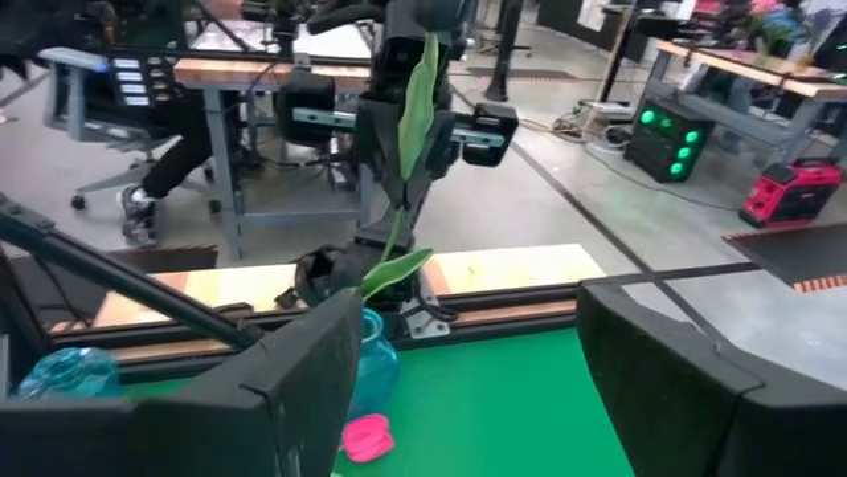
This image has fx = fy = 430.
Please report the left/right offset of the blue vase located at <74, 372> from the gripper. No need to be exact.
left by 0.31 m
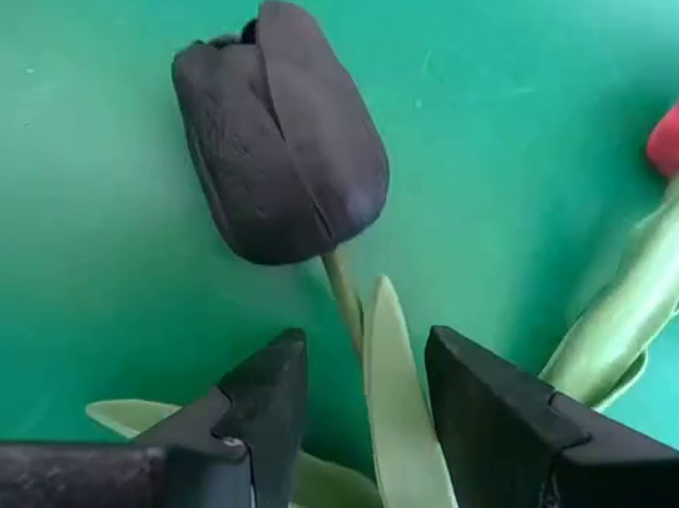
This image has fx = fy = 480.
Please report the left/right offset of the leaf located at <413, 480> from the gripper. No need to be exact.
right by 0.01 m
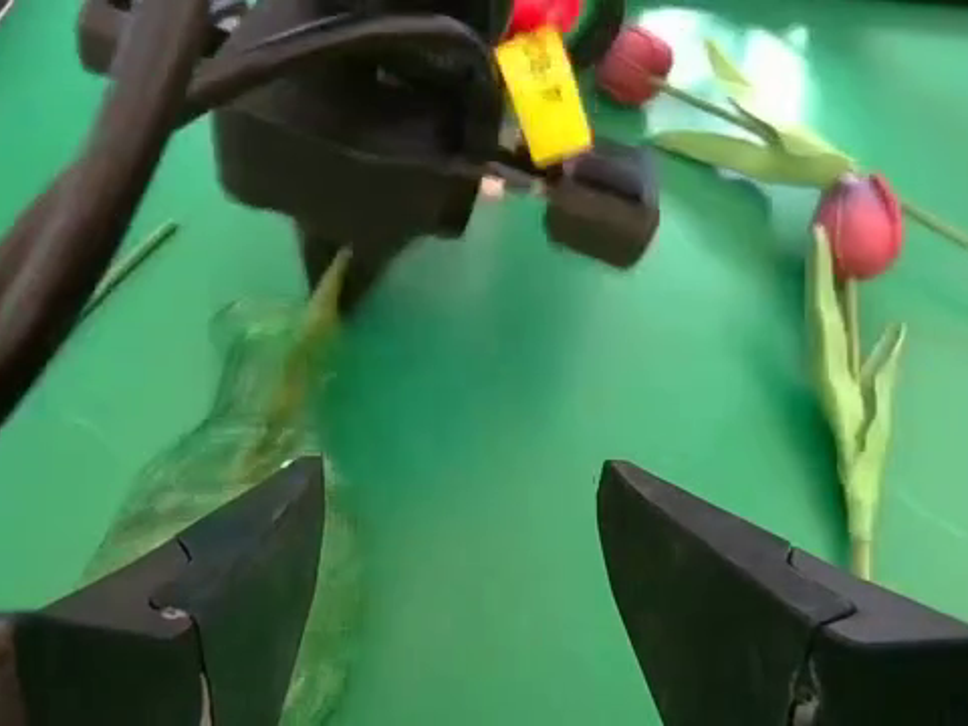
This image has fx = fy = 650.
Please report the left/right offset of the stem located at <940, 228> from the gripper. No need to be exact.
right by 0.23 m
